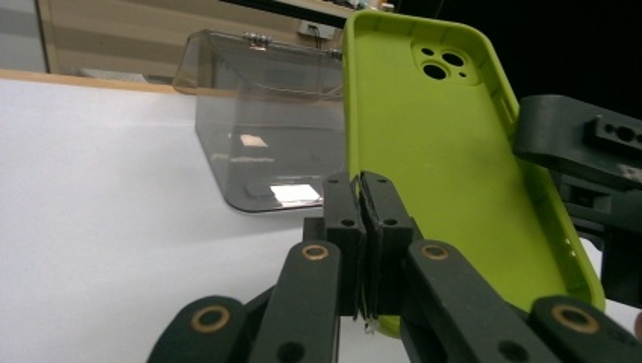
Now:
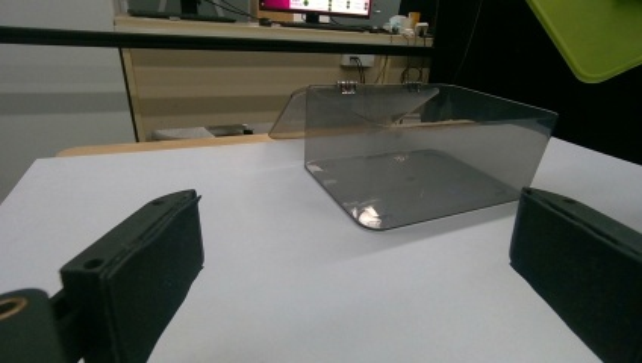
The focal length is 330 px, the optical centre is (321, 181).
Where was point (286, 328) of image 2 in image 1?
[55, 330]
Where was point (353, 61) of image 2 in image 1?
[311, 30]
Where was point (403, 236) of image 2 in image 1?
[276, 222]
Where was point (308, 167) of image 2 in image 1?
[198, 128]
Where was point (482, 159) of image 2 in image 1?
hidden
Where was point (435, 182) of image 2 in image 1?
[322, 164]
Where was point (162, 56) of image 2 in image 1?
out of view
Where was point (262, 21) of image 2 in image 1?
out of view
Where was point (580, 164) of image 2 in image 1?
hidden
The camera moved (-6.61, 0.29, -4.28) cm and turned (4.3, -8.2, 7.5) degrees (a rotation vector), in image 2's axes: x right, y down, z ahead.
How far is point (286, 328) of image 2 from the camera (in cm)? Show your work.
In image 1: (55, 330)
Lens distortion: small
Corrected for the turn = (55, 330) rotated by (-4.3, 8.2, -7.5) degrees = (138, 374)
Parallax in x = 138 - 286 = -148 px
Pixels from centre = 138 - 321 = -183 px
Depth = (focal length * move right - pixels from centre * move ahead) / parallax = (330 * (-6.61) - (-183) * (-4.28)) / (-148) = (-2181.3 - 783.24) / (-148) = -2964.54 / (-148) = 20.0 cm
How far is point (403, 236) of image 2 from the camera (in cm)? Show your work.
In image 1: (276, 222)
Lens distortion: small
Corrected for the turn = (276, 222) rotated by (-4.3, 8.2, -7.5) degrees = (331, 249)
Parallax in x = 331 - 403 = -72 px
Pixels from centre = 331 - 321 = 10 px
Depth = (focal length * move right - pixels from centre * move ahead) / parallax = (330 * (-6.61) - 10 * (-4.28)) / (-72) = (-2181.3 - (-42.8)) / (-72) = -2138.5 / (-72) = 29.7 cm
